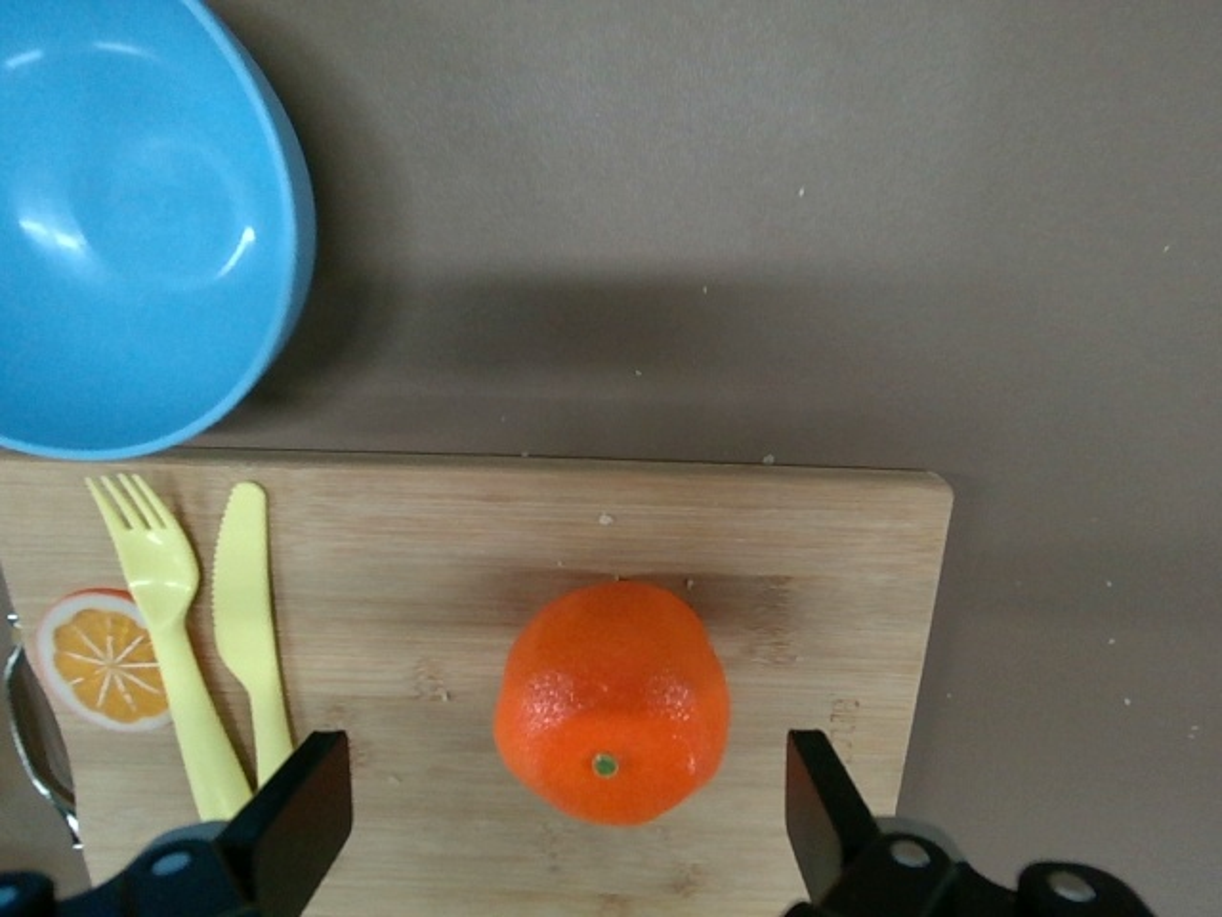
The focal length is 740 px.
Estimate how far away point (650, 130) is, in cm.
22.1
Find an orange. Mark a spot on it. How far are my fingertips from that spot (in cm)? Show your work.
Where the fingertips would meet: pixel (570, 746), depth ≈ 16.4 cm
Orange: pixel (613, 707), depth ≈ 20.3 cm
Ahead = object depth - fingertip depth = 20.3 - 16.4 = 3.9 cm
Right of the fingertips ≈ 0.9 cm
Down from the fingertips ≈ 0.4 cm
Distance = √(ahead² + right² + down²) = √(3.9² + 0.9² + 0.4²) = 4.0 cm
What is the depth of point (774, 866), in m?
0.296
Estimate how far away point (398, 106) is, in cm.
22.0
